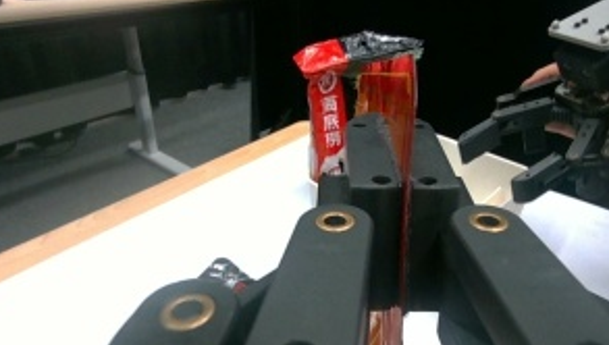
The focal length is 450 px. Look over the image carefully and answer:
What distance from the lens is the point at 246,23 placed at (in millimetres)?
2849

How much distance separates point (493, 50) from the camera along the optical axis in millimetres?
1181

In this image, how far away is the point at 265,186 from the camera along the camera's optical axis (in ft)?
2.04

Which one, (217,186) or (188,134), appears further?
(188,134)

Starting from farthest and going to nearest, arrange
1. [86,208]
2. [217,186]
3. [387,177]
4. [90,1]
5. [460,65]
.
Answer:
[86,208]
[90,1]
[460,65]
[217,186]
[387,177]

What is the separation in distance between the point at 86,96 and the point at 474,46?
1.46 meters

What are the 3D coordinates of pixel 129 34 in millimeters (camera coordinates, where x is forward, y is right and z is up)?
(1808, -662, 531)

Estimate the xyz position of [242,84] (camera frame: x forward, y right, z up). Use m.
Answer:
(3.012, -0.397, 0.578)

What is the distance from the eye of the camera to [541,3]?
1058 millimetres

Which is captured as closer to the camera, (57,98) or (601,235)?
(601,235)

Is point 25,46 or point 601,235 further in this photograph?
point 25,46

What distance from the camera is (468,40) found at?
4.023ft

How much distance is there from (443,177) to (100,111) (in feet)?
6.66

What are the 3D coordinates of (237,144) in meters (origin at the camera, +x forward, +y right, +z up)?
(2.225, -0.312, 0.135)

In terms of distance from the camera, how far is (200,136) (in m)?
2.32

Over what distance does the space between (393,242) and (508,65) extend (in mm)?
1238

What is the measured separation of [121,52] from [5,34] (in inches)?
50.93

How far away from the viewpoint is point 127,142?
2.25 metres

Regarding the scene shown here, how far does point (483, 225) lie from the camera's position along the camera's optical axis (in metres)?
0.07

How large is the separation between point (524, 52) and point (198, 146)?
153.9cm

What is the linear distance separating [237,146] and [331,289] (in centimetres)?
217.5

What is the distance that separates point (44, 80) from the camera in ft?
6.83

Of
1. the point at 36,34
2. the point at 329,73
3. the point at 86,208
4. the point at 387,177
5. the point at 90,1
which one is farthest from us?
the point at 86,208
